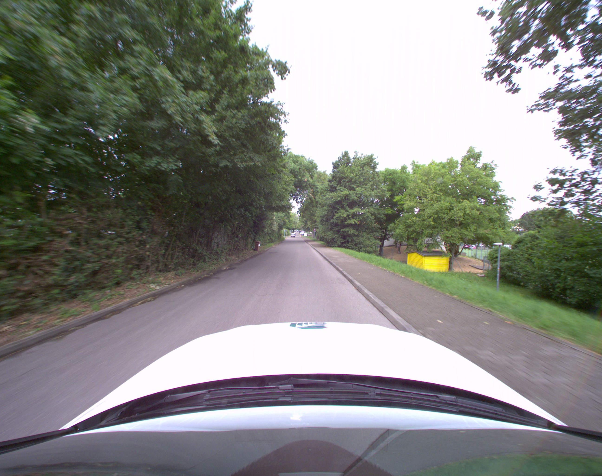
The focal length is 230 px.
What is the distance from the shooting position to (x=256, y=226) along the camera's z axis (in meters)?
22.5

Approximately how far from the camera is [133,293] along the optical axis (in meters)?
5.68

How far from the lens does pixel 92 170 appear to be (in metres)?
4.55

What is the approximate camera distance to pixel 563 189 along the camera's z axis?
7.45 metres

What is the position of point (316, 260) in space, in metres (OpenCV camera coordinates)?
(0.71, 1.52, 14.54)

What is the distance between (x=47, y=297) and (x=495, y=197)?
3722 cm

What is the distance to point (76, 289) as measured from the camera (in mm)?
4755

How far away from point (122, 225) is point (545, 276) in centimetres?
2255

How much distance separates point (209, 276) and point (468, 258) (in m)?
36.7

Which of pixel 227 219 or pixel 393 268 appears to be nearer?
pixel 393 268

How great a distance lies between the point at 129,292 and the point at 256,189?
22.2ft

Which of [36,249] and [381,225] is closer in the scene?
[36,249]

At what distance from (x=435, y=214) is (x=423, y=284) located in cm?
1934

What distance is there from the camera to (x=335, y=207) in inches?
1109

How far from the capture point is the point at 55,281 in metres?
4.31

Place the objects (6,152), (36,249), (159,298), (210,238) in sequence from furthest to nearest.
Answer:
1. (210,238)
2. (159,298)
3. (36,249)
4. (6,152)

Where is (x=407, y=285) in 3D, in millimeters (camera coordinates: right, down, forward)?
(2983, 1398, 6582)

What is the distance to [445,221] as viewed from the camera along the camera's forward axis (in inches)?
1089

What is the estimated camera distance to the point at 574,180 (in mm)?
7169

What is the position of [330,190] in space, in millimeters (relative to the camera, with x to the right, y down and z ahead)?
(3092, -5598, 27500)

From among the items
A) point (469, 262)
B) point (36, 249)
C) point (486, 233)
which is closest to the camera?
point (36, 249)

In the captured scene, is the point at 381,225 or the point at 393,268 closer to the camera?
the point at 393,268

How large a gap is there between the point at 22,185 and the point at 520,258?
27.7m
